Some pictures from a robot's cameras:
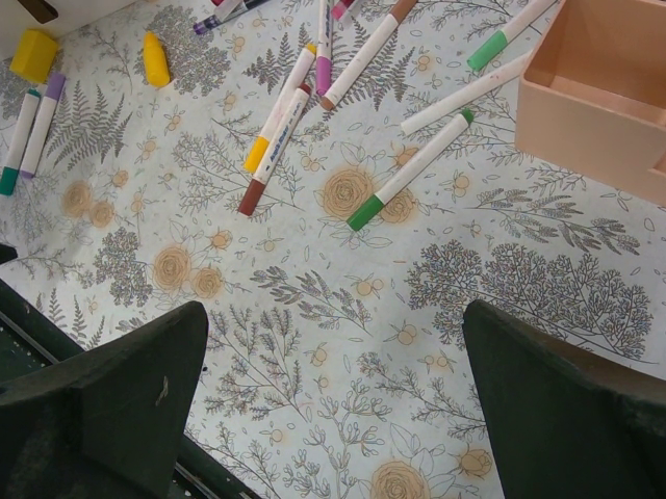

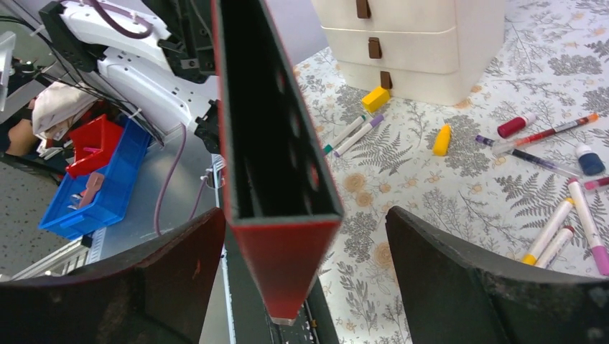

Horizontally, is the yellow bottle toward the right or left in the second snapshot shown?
right
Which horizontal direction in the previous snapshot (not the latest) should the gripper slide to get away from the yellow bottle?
right
